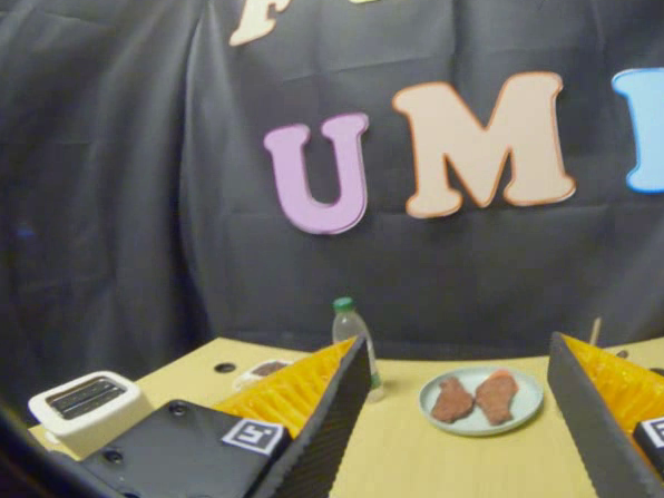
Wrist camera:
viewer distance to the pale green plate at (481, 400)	20.8 inches
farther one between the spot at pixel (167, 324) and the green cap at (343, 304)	the spot at pixel (167, 324)
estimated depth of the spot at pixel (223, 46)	38.8 inches
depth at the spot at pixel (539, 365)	25.7 inches
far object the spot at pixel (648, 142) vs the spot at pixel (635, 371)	the spot at pixel (648, 142)
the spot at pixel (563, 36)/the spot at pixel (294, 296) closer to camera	the spot at pixel (563, 36)
